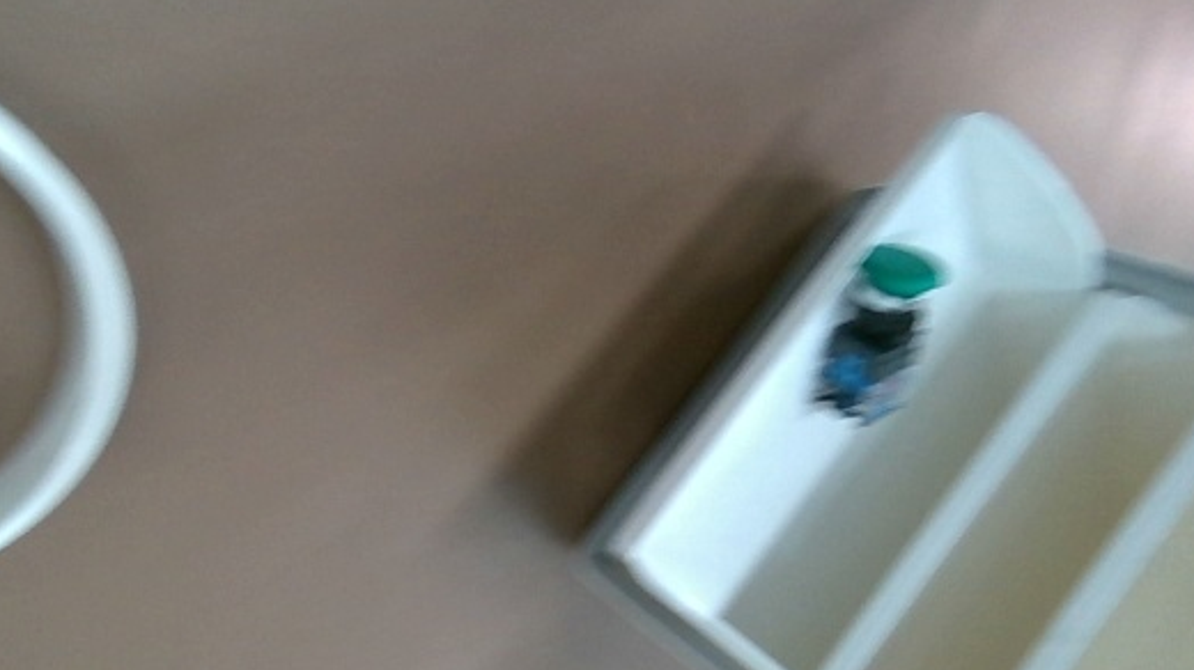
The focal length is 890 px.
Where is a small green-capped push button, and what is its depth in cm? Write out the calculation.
Location: (898, 271)
Edges: (863, 260), (940, 285)
Apparent size = √((940 − 863)² + (285 − 260)²) = 81 px
True size ≈ 4.2 cm
Distance = focal length × true size ÷ apparent size = 890 × 4.2 ÷ 81 = 46.1 cm
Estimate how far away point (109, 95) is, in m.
0.259
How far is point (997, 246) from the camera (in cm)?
48.7
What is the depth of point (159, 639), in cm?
36.1
